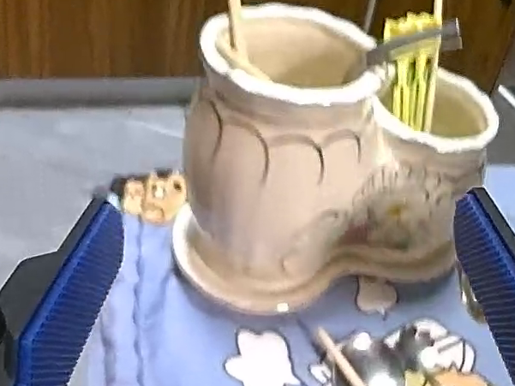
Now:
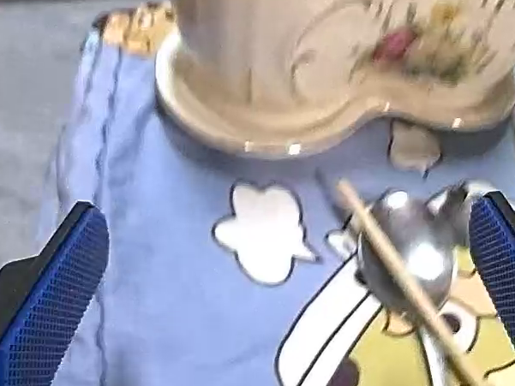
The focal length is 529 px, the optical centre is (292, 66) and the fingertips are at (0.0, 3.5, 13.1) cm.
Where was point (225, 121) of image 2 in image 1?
[230, 285]
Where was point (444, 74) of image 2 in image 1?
[396, 246]
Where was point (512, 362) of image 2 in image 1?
out of view
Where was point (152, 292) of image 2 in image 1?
out of view
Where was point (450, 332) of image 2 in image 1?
out of view
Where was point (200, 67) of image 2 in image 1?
[209, 243]
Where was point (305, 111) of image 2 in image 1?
[291, 279]
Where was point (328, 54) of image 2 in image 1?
[308, 247]
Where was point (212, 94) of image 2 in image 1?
[219, 265]
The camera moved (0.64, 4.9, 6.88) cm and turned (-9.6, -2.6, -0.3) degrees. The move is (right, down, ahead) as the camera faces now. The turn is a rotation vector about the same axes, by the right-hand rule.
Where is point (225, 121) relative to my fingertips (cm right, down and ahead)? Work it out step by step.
Match in image 1: (230, 285)
Lens distortion: too large to triangulate
Estimated depth ≈ 21.3 cm
Right of the camera = (x − centre x) × depth / focal length = (225 − 292) × 21.3 / 529 = -2.7 cm
Down from the camera = (y − centre y) × depth / focal length = (121 − 66) × 21.3 / 529 = 2.2 cm
From the fingertips = (right, down, depth) − fingertips = (-2.7, 2.2, 21.3) − (0.0, 3.5, 13.1) = (-2.7, -1.3, 8.2) cm
Would closing now pinch that exact spot? no
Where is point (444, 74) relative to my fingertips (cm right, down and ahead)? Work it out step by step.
Match in image 1: (396, 246)
Lens distortion: too large to triangulate
Estimated depth ≈ 22.0 cm
Right of the camera ≈ 6.5 cm
Down from the camera ≈ 0.3 cm
From the fingertips = (right, down, depth) − fingertips = (6.5, 0.3, 22.0) − (0.0, 3.5, 13.1) = (6.5, -3.2, 8.9) cm
Would closing now pinch that exact spot? no
